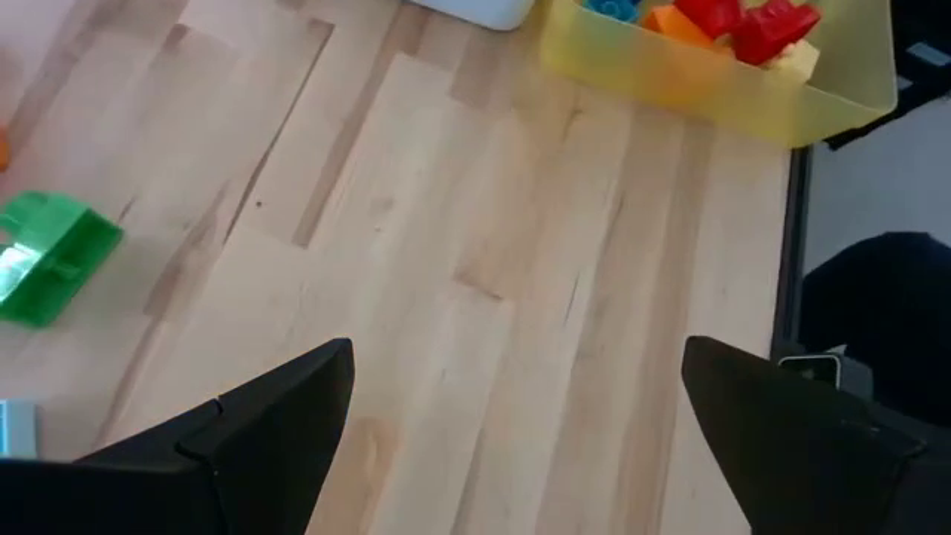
- Compared with the left side of the image, does the right side show less or more of the yellow plastic block at [797, 60]?
A: less B: more
- B
- If a hook dragged the yellow plastic block at [797, 60] horizontally until it lined up with the picture's centre, would it move right or left?
A: right B: left
- B
- Suppose the little teal block at [24, 422] were carried across to the other side of the gripper. Would the gripper then be to the left of it, as the camera sees it?
A: yes B: no
- A
- To stretch a string straight from the camera to one object, which needs the shorter string, the yellow plastic block at [797, 60] or the little teal block at [24, 422]?
A: the yellow plastic block B: the little teal block
- B
- Picture a shutter sliding up over the image from the bottom. Which gets covered first: the little teal block at [24, 422] or the yellow plastic block at [797, 60]?
A: the yellow plastic block B: the little teal block
- B
- If both were the same real size, which would look smaller in the photo: the little teal block at [24, 422] or the yellow plastic block at [797, 60]?
A: the yellow plastic block B: the little teal block
- A
